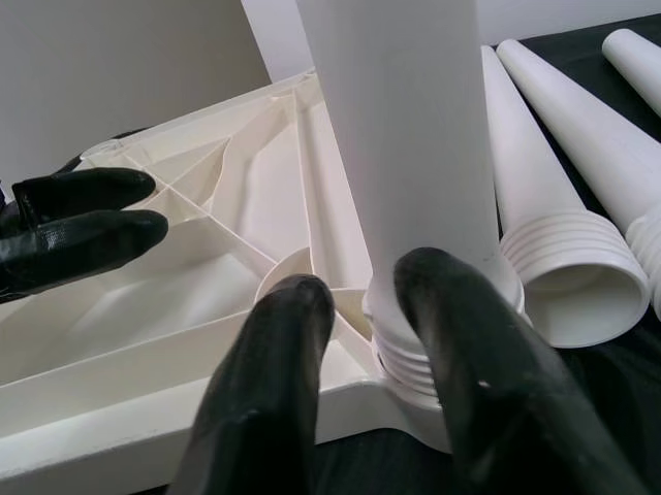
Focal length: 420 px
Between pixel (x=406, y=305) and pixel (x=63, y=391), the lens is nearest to pixel (x=406, y=305).
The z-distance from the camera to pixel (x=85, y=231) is 6.8 in.
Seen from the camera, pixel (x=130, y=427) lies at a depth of 6.4 in.
